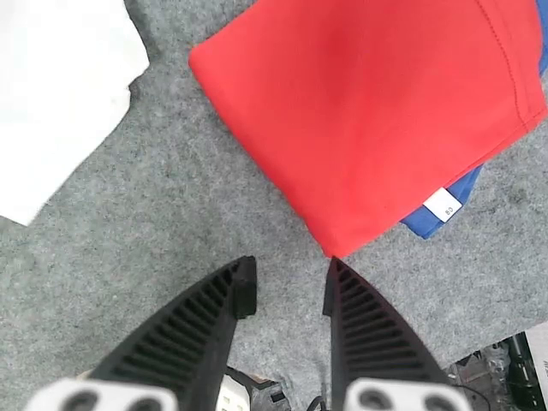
Q1. Is the surface at (418, 380) nearer to the point the photo was taken from than the blue shirt seen at (445, 214)? Write 1 for yes and 0 for no.
A1. 1

Q2. What's the camera depth reading for the red shirt seen at (369, 111), in inches?
A2. 8.3 inches

Q3. Say how far the surface at (265, 19) is from the blue shirt seen at (445, 214). Give it in inches.
A3. 5.8 inches

Q4. From where this photo was taken, how far away is the surface at (449, 256), in inches?
A4. 10.7 inches

Q5. How much is the distance from the surface at (224, 218) to the surface at (458, 190), in inches?
A5. 5.7 inches

Q6. From the camera, how far is the surface at (226, 280), in inches?
A6. 4.7 inches

Q7. what depth is the surface at (224, 218) at
Give it in inches.
A7. 9.9 inches

